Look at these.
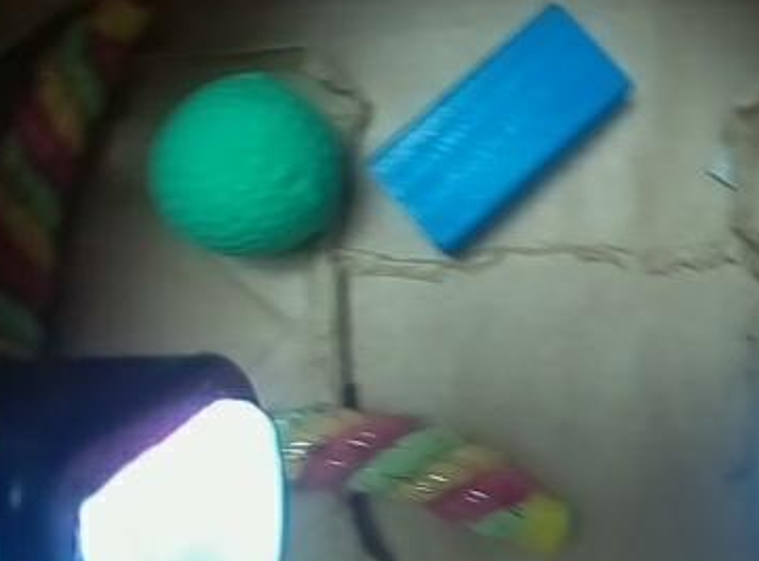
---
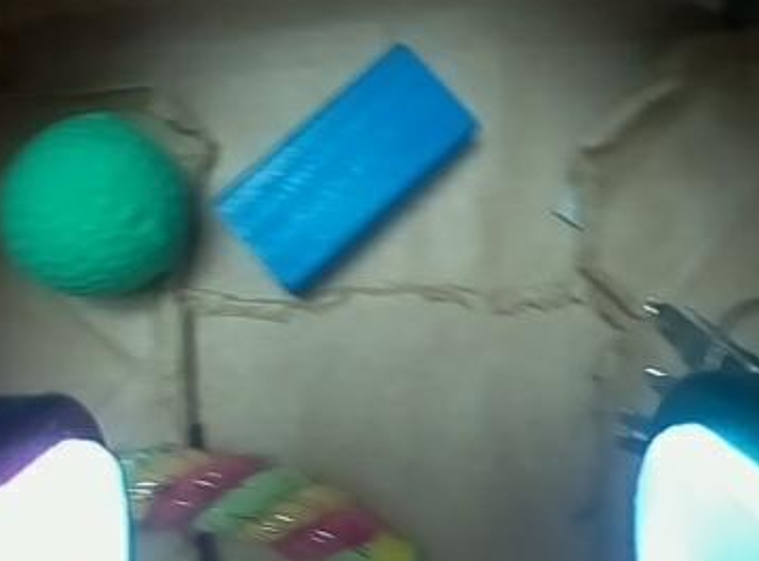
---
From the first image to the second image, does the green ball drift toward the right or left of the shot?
Left
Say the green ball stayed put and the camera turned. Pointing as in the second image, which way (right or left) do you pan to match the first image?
Left
